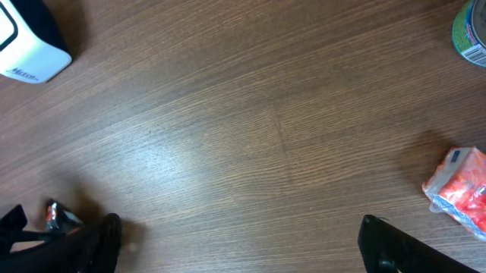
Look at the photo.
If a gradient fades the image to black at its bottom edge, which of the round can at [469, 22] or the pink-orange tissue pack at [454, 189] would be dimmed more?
The pink-orange tissue pack
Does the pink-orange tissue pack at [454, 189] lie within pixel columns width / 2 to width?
Yes
